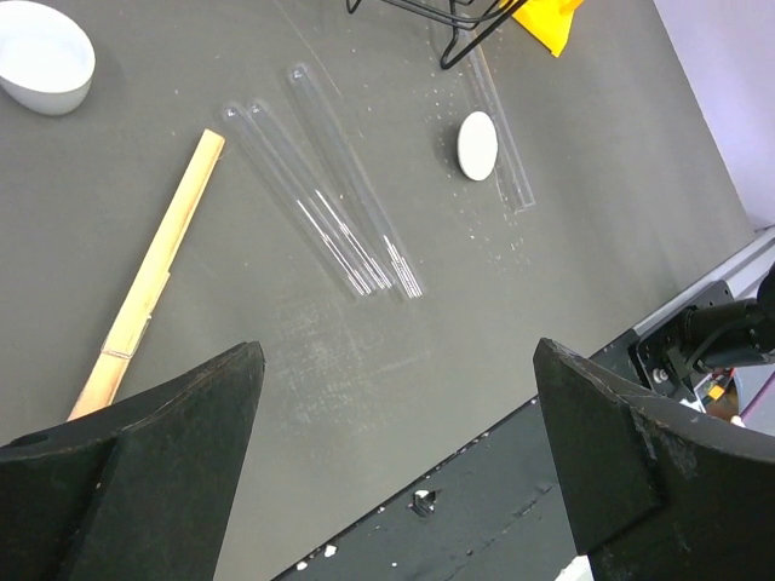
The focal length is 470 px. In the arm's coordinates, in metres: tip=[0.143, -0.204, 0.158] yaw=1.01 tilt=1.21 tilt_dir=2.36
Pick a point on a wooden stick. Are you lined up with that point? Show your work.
Wooden stick: pixel (130, 323)
Going straight down, the gripper lands at: (272, 386)
Gap right in the image ≈ -0.078 m
Gap up in the image ≈ 0.026 m
Image right, in the arm's axes = (cos(yaw), sin(yaw)) = (cos(1.01), sin(1.01)) = (0.532, 0.847)
Image up, in the arm's axes = (-sin(yaw), cos(yaw)) = (-0.847, 0.532)
Move = gap right * image right + gap up * image up = -0.078 * (0.532, 0.847) + 0.026 * (-0.847, 0.532) = (-0.064, -0.052) m
New position = tip + move = (0.143, -0.204) + (-0.064, -0.052) = (0.079, -0.256) m
Distance to move = sqrt((-0.064)^2 + (-0.052)^2) = 0.082 m
Lined up (within 0.02 m)? 0.082 >= 0.02, so no
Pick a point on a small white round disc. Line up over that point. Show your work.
Small white round disc: pixel (477, 138)
Going straight down, the gripper lands at: (272, 386)
Gap right in the image ≈ 0.142 m
Gap up in the image ≈ 0.198 m
Image right, in the arm's axes = (cos(yaw), sin(yaw)) = (cos(1.01), sin(1.01)) = (0.532, 0.847)
Image up, in the arm's axes = (-sin(yaw), cos(yaw)) = (-0.847, 0.532)
Move = gap right * image right + gap up * image up = 0.142 * (0.532, 0.847) + 0.198 * (-0.847, 0.532) = (-0.092, 0.226) m
New position = tip + move = (0.143, -0.204) + (-0.092, 0.226) = (0.051, 0.022) m
Distance to move = sqrt((-0.092)^2 + 0.226^2) = 0.244 m
Already lined up (within 0.02 m)? 0.244 >= 0.02, so no
